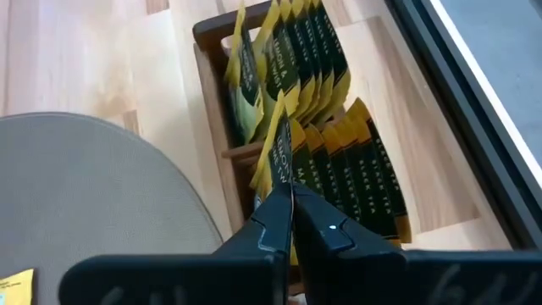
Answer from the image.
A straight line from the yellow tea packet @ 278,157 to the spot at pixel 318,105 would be three centimetres long.
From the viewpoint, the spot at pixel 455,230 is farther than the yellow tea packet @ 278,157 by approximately five centimetres.
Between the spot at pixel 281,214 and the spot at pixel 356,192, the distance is six centimetres.
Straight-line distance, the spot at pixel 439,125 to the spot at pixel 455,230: seven centimetres.
